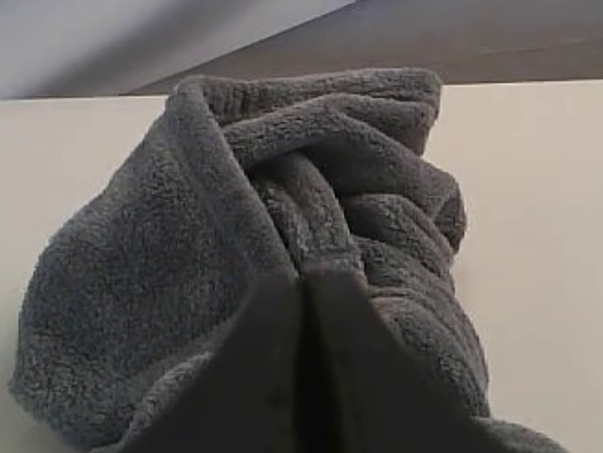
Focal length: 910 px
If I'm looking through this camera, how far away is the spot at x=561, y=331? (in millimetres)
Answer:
It's about 431 millimetres away.
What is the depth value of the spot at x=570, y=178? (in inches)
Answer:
21.7 inches from the camera.
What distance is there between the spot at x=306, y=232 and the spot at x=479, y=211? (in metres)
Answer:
About 0.171 metres apart.
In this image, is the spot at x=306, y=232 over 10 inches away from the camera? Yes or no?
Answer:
Yes
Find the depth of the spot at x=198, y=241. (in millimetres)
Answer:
Depth: 393 millimetres.
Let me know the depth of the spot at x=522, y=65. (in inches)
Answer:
Close to 44.1 inches.
